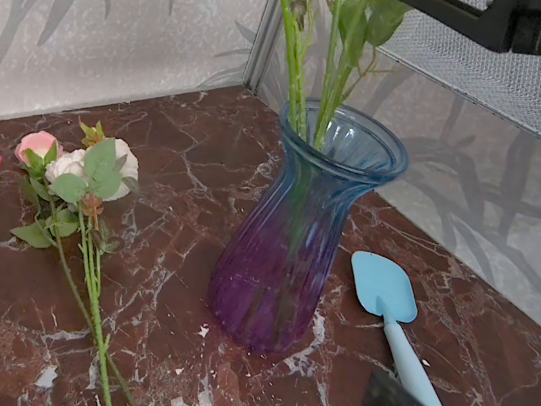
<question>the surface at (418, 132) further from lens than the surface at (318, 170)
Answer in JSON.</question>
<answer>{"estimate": true}</answer>
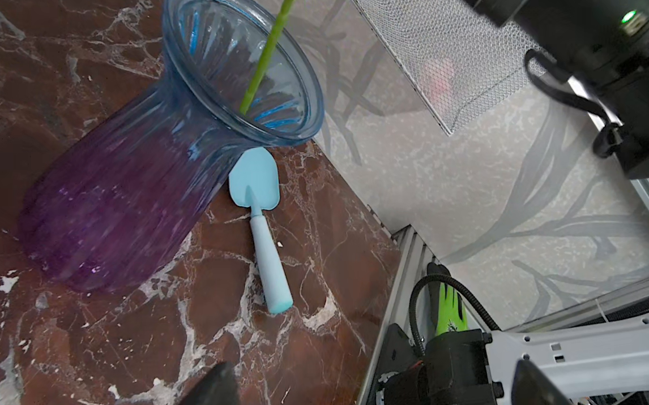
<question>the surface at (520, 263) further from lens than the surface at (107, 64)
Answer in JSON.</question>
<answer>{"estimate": true}</answer>
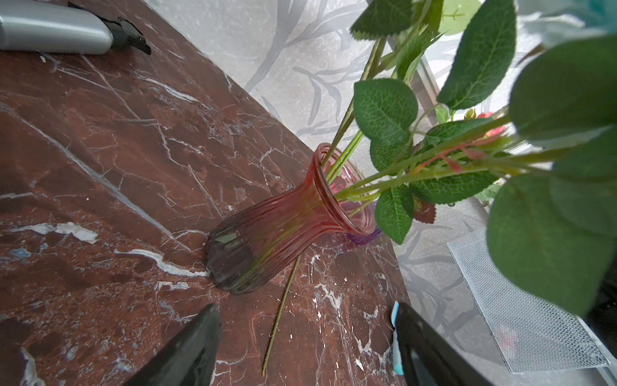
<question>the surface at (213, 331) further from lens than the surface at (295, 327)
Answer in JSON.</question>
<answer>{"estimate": false}</answer>
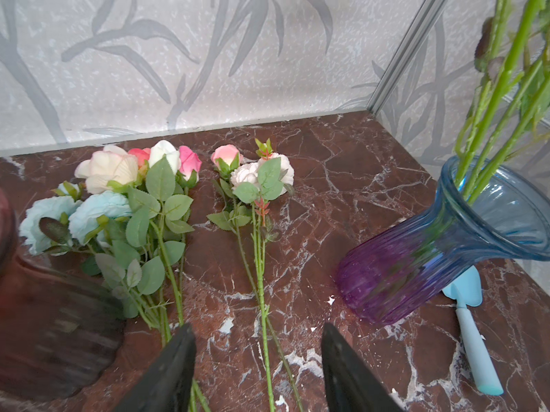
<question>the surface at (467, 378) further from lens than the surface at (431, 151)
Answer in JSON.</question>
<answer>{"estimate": false}</answer>
